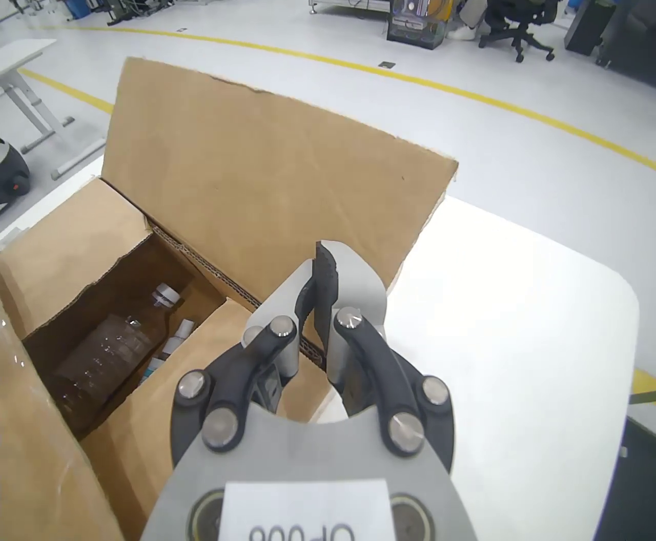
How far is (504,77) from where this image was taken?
1.71 m

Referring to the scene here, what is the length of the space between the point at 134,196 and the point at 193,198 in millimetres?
83

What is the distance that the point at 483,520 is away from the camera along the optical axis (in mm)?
204

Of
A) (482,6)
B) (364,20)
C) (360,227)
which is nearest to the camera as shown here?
(360,227)

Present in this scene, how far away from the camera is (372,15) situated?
2446 mm

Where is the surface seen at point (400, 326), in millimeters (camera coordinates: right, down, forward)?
(100, 80, 302)

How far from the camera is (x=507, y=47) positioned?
6.385 ft

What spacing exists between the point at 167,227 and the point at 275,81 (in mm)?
2171

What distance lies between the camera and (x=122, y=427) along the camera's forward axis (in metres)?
0.16

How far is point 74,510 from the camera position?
4.12 inches

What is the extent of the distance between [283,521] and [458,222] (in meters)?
0.41

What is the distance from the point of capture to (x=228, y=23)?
8.675ft

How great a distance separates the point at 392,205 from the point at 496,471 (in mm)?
291

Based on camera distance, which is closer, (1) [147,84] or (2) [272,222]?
(2) [272,222]

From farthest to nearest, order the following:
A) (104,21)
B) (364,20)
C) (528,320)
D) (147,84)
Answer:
(104,21) → (364,20) → (528,320) → (147,84)

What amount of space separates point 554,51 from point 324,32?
83.96 inches

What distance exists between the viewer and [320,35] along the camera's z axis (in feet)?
7.40

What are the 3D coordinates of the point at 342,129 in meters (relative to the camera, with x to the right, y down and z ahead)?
(0.013, -0.074, 0.136)

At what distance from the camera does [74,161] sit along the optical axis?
155.2cm

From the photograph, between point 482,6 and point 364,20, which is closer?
point 482,6

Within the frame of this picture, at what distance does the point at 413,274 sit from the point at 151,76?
1.161 feet

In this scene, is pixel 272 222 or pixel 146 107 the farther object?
pixel 146 107

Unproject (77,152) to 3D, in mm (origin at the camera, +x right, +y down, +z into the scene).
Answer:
(-1665, -757, 1600)
